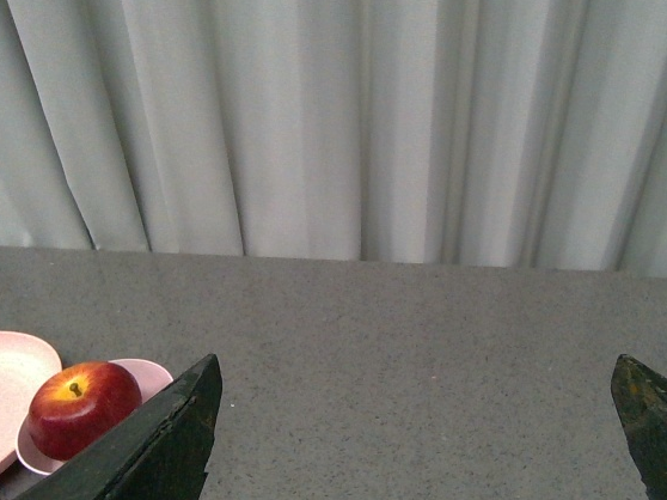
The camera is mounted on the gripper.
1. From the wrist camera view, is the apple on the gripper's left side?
Yes.
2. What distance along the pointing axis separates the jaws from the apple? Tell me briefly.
17.9 cm more.
